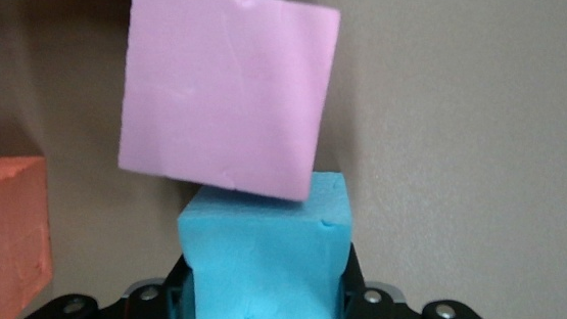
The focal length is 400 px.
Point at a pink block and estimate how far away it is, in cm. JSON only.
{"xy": [228, 69], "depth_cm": 11.6}
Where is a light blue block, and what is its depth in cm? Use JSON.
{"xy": [267, 258], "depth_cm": 12.6}
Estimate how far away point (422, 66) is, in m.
0.172
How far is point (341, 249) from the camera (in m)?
0.124
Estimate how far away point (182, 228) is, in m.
0.125
